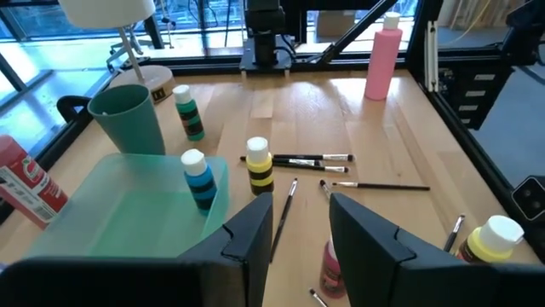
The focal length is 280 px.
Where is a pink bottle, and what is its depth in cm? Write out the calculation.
Pixel: (387, 43)
Opposite edges: (371, 53), (396, 59)
Span in the image = √((396 - 371)² + (59 - 53)²) = 26 px
Physical span ≈ 4.8 cm
Depth = focal length · physical span / span in the image = 280 · 4.8 / 26 = 51.7 cm
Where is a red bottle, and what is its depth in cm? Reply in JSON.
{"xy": [31, 192], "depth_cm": 33.8}
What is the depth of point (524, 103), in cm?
199.5
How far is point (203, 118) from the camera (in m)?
0.563
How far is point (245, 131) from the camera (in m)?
0.524
